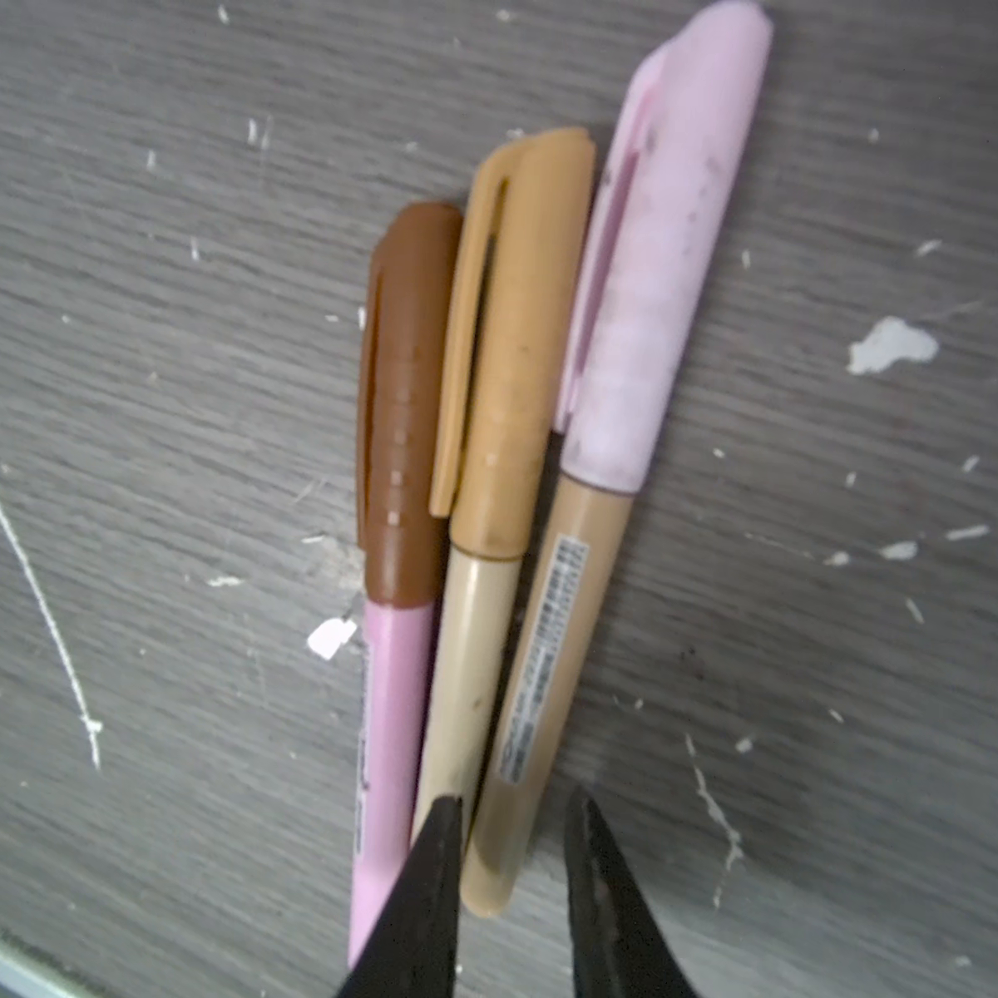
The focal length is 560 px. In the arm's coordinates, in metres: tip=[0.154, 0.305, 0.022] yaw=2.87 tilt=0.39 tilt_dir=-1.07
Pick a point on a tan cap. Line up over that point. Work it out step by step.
Tan cap: pixel (521, 347)
Spot straight below the gripper: (516, 812)
Error right in the picture ~ 0.002 m
Error up in the picture ~ 0.072 m
Picture right, in the arm's axes = (cos(yaw), sin(yaw)) = (cos(2.87), sin(2.87)) = (-0.963, 0.268)
Picture up, in the arm's axes = (-sin(yaw), cos(yaw)) = (-0.268, -0.963)
Move = error right * picture right + error up * picture up = 0.002 * (-0.963, 0.268) + 0.072 * (-0.268, -0.963) = (-0.021, -0.069) m
New position = tip + move = (0.154, 0.305) + (-0.021, -0.069) = (0.133, 0.236) m
Distance to move = sqrt((-0.021)**2 + (-0.069)**2) = 0.072 m
Already lined up (within 0.02 m)? 0.072 >= 0.02, so no
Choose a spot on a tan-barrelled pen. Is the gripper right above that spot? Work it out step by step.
Tan-barrelled pen: pixel (559, 621)
Spot straight below the gripper: (516, 812)
Error right in the picture ~ 0.007 m
Error up in the picture ~ 0.033 m
Picture right, in the arm's axes = (cos(yaw), sin(yaw)) = (cos(2.87), sin(2.87)) = (-0.963, 0.268)
Picture up, in the arm's axes = (-sin(yaw), cos(yaw)) = (-0.268, -0.963)
Move = error right * picture right + error up * picture up = 0.007 * (-0.963, 0.268) + 0.033 * (-0.268, -0.963) = (-0.016, -0.030) m
New position = tip + move = (0.154, 0.305) + (-0.016, -0.030) = (0.138, 0.275) m
Distance to move = sqrt((-0.016)**2 + (-0.030)**2) = 0.034 m
Lined up (within 0.02 m)? 0.034 >= 0.02, so no
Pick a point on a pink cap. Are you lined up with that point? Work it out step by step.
Pink cap: pixel (663, 243)
Spot straight below the gripper: (516, 812)
Error right in the picture ~ 0.021 m
Error up in the picture ~ 0.085 m
Picture right, in the arm's axes = (cos(yaw), sin(yaw)) = (cos(2.87), sin(2.87)) = (-0.963, 0.268)
Picture up, in the arm's axes = (-sin(yaw), cos(yaw)) = (-0.268, -0.963)
Move = error right * picture right + error up * picture up = 0.021 * (-0.963, 0.268) + 0.085 * (-0.268, -0.963) = (-0.043, -0.076) m
New position = tip + move = (0.154, 0.305) + (-0.043, -0.076) = (0.111, 0.229) m
Distance to move = sqrt((-0.043)**2 + (-0.076)**2) = 0.087 m
Lined up (within 0.02 m)? 0.087 >= 0.02, so no
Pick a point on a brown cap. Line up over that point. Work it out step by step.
Brown cap: pixel (405, 388)
Spot straight below the gripper: (516, 812)
Error right in the picture ~ -0.017 m
Error up in the picture ~ 0.067 m
Picture right, in the arm's axes = (cos(yaw), sin(yaw)) = (cos(2.87), sin(2.87)) = (-0.963, 0.268)
Picture up, in the arm's axes = (-sin(yaw), cos(yaw)) = (-0.268, -0.963)
Move = error right * picture right + error up * picture up = -0.017 * (-0.963, 0.268) + 0.067 * (-0.268, -0.963) = (-0.002, -0.069) m
New position = tip + move = (0.154, 0.305) + (-0.002, -0.069) = (0.152, 0.236) m
Distance to move = sqrt((-0.002)**2 + (-0.069)**2) = 0.069 m
Already lined up (within 0.02 m)? 0.069 >= 0.02, so no
